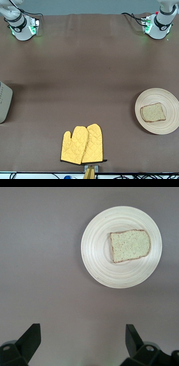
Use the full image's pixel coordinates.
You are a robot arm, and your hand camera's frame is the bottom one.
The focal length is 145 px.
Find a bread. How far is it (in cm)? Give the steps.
Pixel: (129, 246)
Edges: (112, 248), (150, 242)
Span in the image = √((150 - 112)² + (248 - 242)²) = 38 px
Physical span ≈ 14.1 cm
Distance from the camera = focal length · physical span / span in the image = 145 · 14.1 / 38 = 53.8 cm
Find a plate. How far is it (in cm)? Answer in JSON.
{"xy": [98, 261], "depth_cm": 56.9}
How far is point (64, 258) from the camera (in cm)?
59.0
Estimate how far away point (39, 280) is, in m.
0.609
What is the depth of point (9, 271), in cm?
60.5
